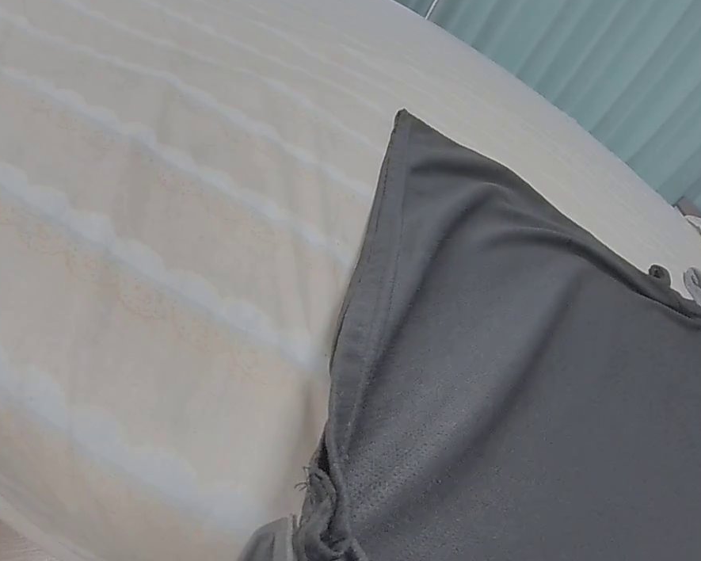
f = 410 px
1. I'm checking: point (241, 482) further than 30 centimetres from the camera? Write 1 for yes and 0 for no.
0
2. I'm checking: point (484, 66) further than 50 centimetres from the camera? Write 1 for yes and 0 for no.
1
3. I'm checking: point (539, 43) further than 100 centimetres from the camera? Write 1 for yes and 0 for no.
1
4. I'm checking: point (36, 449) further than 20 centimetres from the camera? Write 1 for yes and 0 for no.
0
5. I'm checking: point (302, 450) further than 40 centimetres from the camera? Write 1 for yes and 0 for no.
0
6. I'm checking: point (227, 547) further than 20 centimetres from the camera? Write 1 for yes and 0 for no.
0
